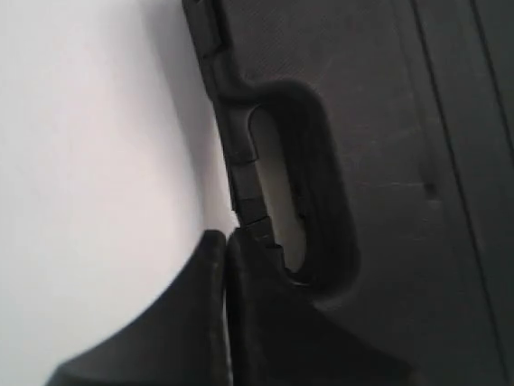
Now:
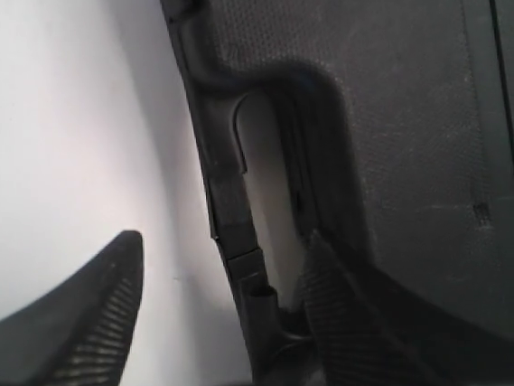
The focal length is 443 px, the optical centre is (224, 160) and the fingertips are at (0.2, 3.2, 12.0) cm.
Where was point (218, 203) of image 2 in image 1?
[238, 182]
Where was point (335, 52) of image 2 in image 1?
[317, 76]
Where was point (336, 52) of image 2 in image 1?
[318, 76]
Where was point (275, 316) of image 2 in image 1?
[282, 266]
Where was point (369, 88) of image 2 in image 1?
[342, 100]
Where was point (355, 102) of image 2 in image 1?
[333, 109]
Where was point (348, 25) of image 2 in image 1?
[326, 59]
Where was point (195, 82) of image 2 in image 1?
[222, 97]
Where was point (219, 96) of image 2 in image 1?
[238, 106]
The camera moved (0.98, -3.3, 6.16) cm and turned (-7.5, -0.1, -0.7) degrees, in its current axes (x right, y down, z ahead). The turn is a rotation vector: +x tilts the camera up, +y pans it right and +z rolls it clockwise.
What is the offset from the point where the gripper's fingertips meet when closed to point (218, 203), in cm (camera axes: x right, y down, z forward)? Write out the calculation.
Match in image 1: (238, 182)
Lens distortion: small
With the camera's turn undone = (238, 182) rotated by (7.5, 0.1, 0.7) degrees = (239, 124)
Disparity in y = 124 − 203 = -79 px
Pixels from centre = 124 − 160 = -36 px
Depth = (focal length × move down − pixels from centre × move ahead) / disparity = (443 × (-3.3) − (-36) × 6.16) / (-79) = (-1461.9 − (-221.76)) / (-79) = -1240.14 / (-79) = 15.7 cm
Right of the camera = (x − centre x) × depth / focal length = (218 − 224) × 15.7 / 443 = -0.2 cm
Down from the camera = (y − centre y) × depth / focal length = (203 − 160) × 15.7 / 443 = 1.5 cm
From the fingertips = (right, down, depth) − fingertips = (-0.2, 1.5, 15.7) − (0.2, 3.2, 12.0) = (-0.4, -1.7, 3.7) cm
Between the fingers? no
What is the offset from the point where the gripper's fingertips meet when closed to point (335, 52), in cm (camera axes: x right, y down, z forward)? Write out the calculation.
Match in image 1: (317, 76)
Lens distortion: small
With the camera's turn undone = (317, 76) rotated by (7.5, 0.1, 0.7) degrees = (322, 15)
Disparity in y = 15 − 52 = -37 px
Pixels from centre = 15 − 160 = -145 px
Depth = (focal length × move down − pixels from centre × move ahead) / disparity = (443 × (-3.3) − (-145) × 6.16) / (-37) = (-1461.9 − (-893.2)) / (-37) = -568.7 / (-37) = 15.4 cm
Right of the camera = (x − centre x) × depth / focal length = (335 − 224) × 15.4 / 443 = 3.9 cm
Down from the camera = (y − centre y) × depth / focal length = (52 − 160) × 15.4 / 443 = -3.8 cm
From the fingertips = (right, down, depth) − fingertips = (3.9, -3.8, 15.4) − (0.2, 3.2, 12.0) = (3.7, -7.0, 3.4) cm
Between the fingers? no
